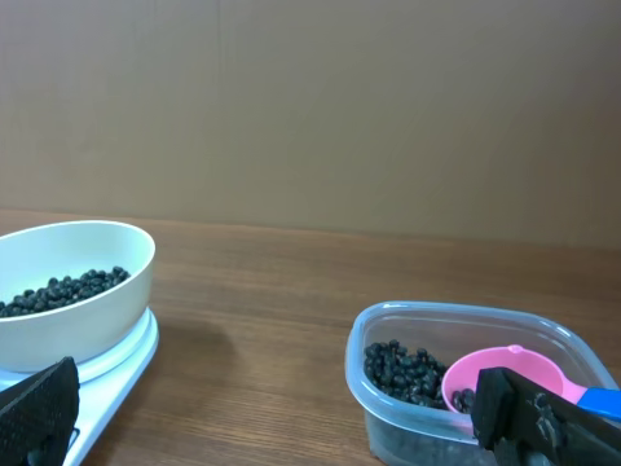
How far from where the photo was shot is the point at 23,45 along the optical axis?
591mm

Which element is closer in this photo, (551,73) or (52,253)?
(52,253)

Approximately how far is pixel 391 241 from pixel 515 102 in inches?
9.24

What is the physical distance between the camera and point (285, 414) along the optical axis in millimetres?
322

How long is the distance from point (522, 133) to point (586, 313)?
0.23 metres

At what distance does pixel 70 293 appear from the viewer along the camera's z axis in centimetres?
36.7

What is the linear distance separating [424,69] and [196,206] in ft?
1.26

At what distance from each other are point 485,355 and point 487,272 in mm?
252

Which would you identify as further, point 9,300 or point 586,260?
point 586,260

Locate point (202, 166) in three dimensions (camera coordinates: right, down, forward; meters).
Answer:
(-0.166, -0.102, 0.632)

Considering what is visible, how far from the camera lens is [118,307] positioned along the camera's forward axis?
0.30m

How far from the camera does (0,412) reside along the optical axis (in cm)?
6.6

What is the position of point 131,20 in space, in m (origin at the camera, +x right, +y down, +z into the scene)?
(-0.247, -0.293, 0.558)

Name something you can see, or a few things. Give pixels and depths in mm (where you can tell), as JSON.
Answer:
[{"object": "bowl", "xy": [54, 324], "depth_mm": 268}, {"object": "scoop", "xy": [532, 368]}, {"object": "tub", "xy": [456, 324], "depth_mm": 331}]

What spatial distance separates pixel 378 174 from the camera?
0.60 meters

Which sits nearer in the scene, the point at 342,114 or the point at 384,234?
the point at 342,114

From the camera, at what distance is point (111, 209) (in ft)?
2.24

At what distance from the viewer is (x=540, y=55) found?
0.51 meters
